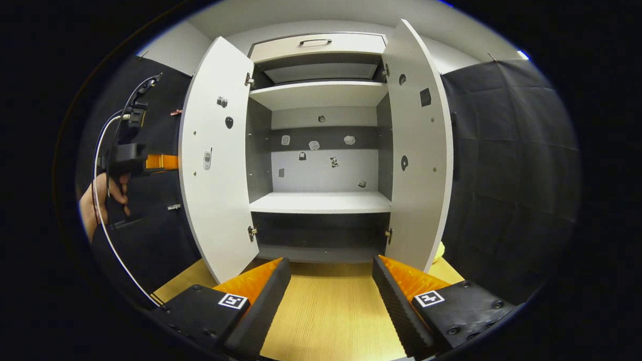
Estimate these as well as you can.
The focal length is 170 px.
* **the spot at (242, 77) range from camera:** 16.5 in
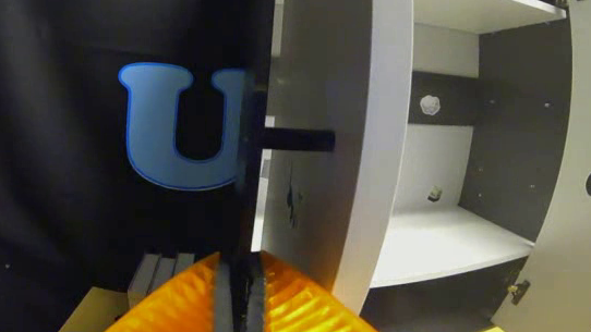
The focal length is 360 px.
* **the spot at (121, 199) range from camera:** 27.7 in
